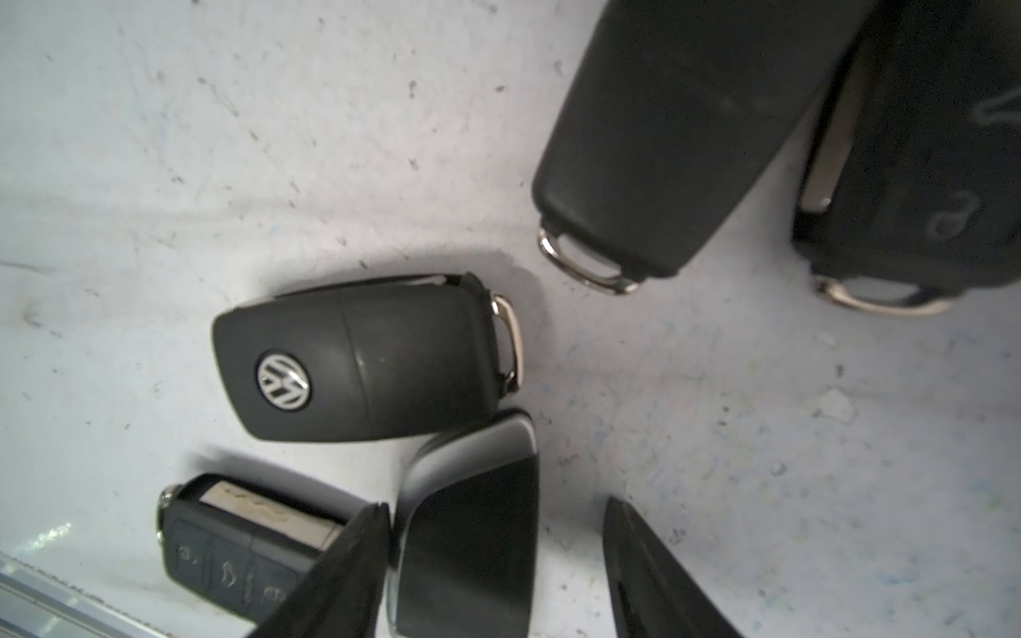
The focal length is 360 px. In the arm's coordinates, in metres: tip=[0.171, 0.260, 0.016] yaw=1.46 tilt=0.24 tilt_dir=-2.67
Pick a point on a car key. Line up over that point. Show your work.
Car key: at (470, 531)
Spot straight below the gripper: (502, 523)
Gap right in the picture: about -0.006 m
Gap up in the picture: about 0.007 m (measured in the arm's xy plane; from this camera angle, the point appears below the landing spot)
Picture right, in the arm's axes = (cos(yaw), sin(yaw)) = (cos(1.46), sin(1.46)) = (0.111, 0.994)
Picture up, in the arm's axes = (-sin(yaw), cos(yaw)) = (-0.994, 0.111)
Move = gap right * picture right + gap up * picture up = -0.006 * (0.111, 0.994) + 0.007 * (-0.994, 0.111) = (-0.008, -0.005) m
Target = tip + move = (0.171, 0.260) + (-0.008, -0.005) = (0.163, 0.255) m
Distance to move = sqrt((-0.008)^2 + (-0.005)^2) = 0.009 m
Already lined up (within 0.02 m)? 0.009 < 0.02, so yes
